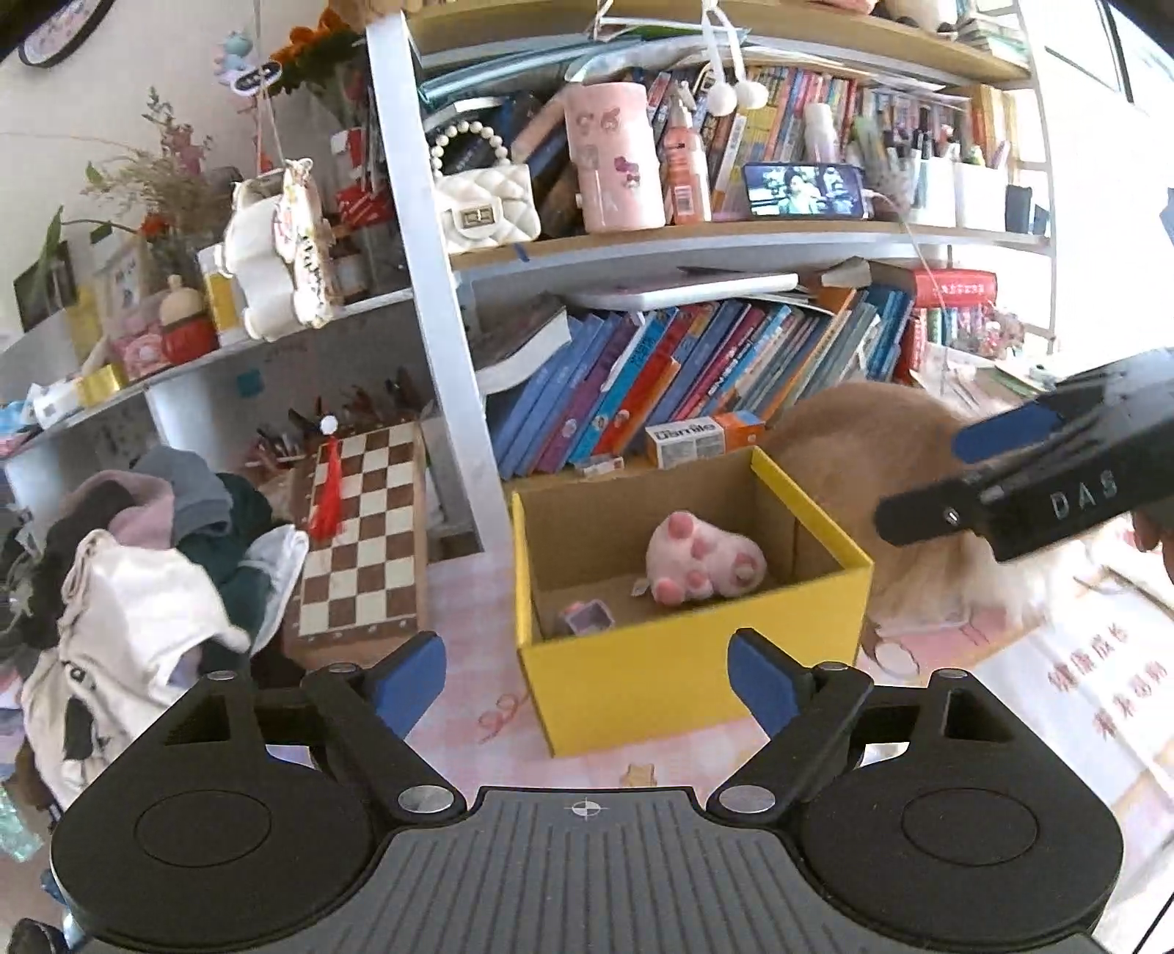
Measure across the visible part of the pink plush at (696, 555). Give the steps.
Actual size ≈ 10.4 cm
Endpoints: (645, 564), (758, 546)
Size in the image = sqrt((758 - 645)^2 + (564 - 546)^2) = 114 px
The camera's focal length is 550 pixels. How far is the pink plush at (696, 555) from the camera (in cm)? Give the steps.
Depth = focal length * actual size / size in the image = 550 * 10.4 / 114 = 50.2 cm
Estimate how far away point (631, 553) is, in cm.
54.9
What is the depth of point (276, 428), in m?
0.742
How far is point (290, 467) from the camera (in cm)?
71.5
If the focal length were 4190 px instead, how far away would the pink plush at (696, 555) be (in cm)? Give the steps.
Depth = focal length * actual size / size in the image = 4190 * 10.4 / 114 = 382.2 cm
